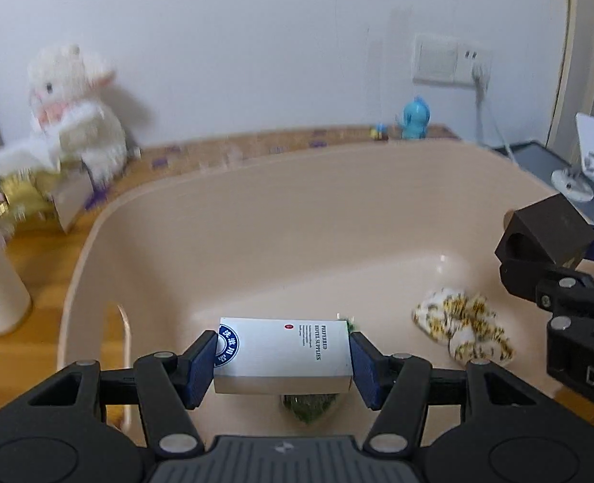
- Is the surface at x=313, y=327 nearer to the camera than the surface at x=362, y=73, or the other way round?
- It looks like the surface at x=313, y=327 is nearer.
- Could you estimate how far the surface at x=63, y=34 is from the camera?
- The surface at x=63, y=34 sits about 41.8 centimetres away.
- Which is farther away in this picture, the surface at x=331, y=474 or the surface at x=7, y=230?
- The surface at x=7, y=230 is further away.
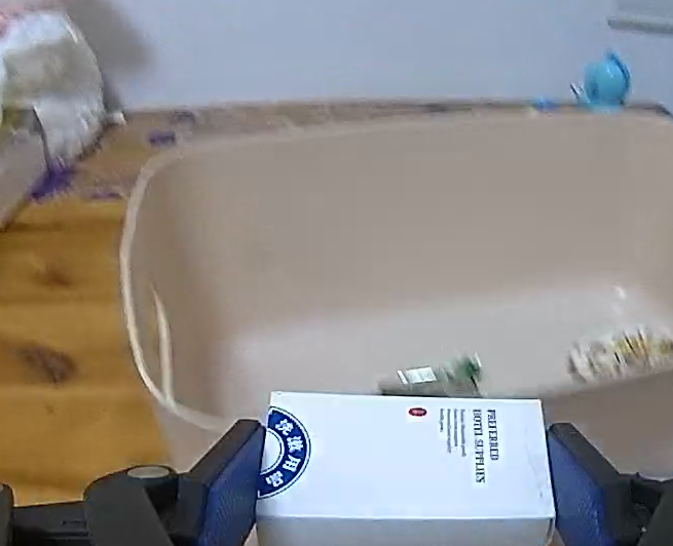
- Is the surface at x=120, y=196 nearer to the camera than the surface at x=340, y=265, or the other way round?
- It looks like the surface at x=340, y=265 is nearer.
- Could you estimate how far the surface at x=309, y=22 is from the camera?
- The surface at x=309, y=22 sits about 70.9 centimetres away.
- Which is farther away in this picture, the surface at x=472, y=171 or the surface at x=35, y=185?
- The surface at x=35, y=185 is further away.
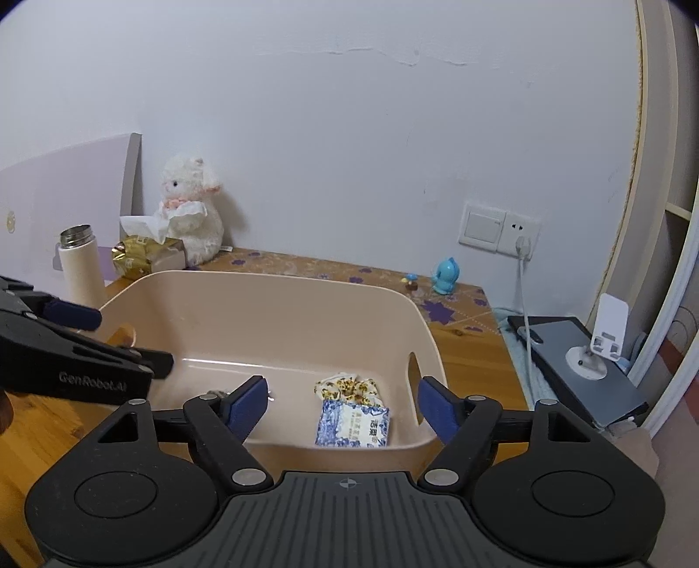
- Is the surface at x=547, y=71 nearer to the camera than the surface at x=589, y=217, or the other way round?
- It looks like the surface at x=547, y=71 is nearer.
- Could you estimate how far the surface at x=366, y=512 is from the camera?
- The surface at x=366, y=512 sits about 4.8 centimetres away.
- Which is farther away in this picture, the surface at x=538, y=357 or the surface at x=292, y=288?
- The surface at x=538, y=357 is further away.
